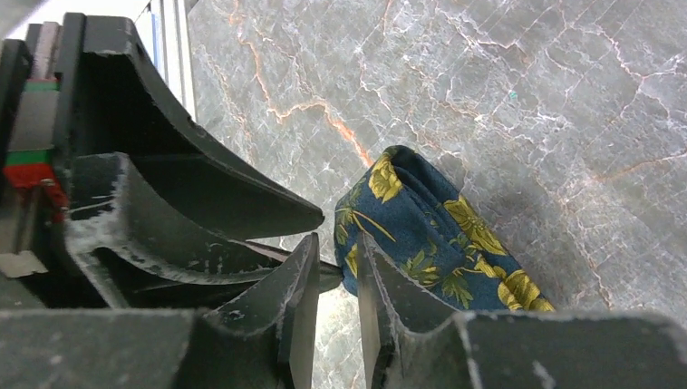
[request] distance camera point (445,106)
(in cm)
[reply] 20.8cm
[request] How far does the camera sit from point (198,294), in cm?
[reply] 11.8cm
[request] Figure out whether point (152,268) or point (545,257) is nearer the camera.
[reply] point (152,268)
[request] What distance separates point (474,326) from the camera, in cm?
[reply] 3.4cm
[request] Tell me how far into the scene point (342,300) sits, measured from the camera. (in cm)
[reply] 22.8cm
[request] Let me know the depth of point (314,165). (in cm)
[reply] 26.2cm
